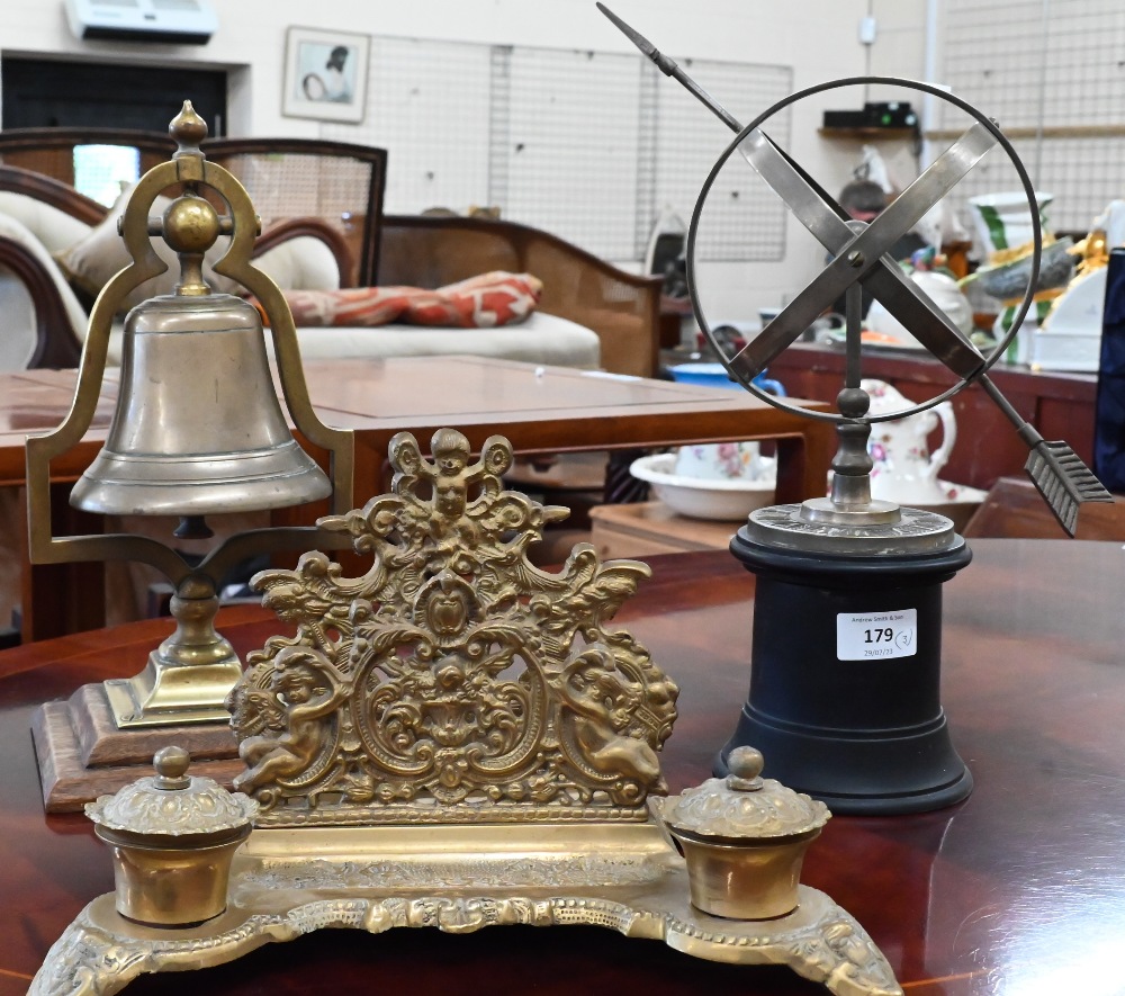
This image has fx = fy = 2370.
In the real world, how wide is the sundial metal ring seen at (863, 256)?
17.1 cm
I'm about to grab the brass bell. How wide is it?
10.7 cm
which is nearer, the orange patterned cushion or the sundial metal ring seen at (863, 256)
the sundial metal ring
